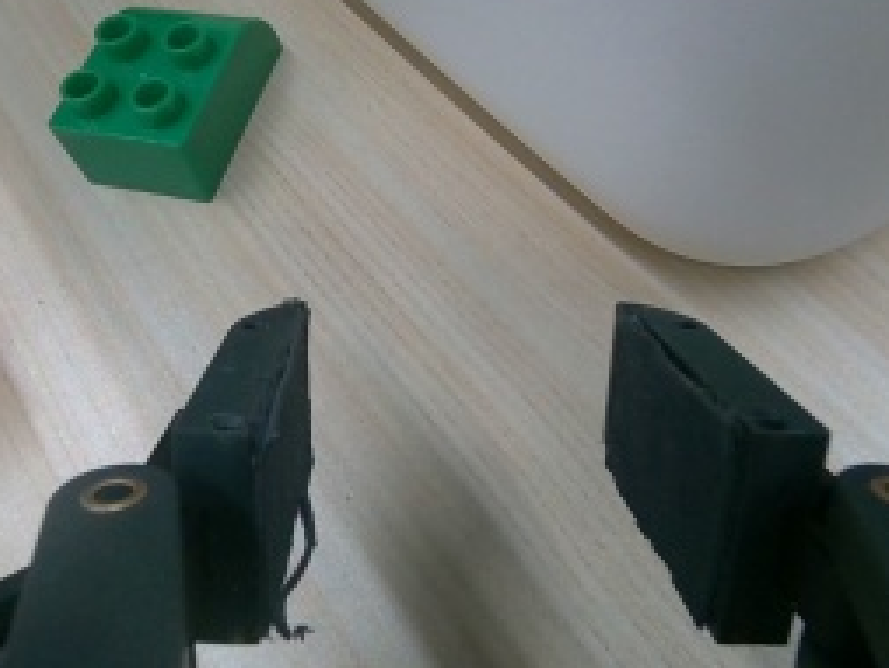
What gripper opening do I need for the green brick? About 36 millimeters, judging by the image.
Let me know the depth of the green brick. Roughly 155 millimeters from the viewpoint.
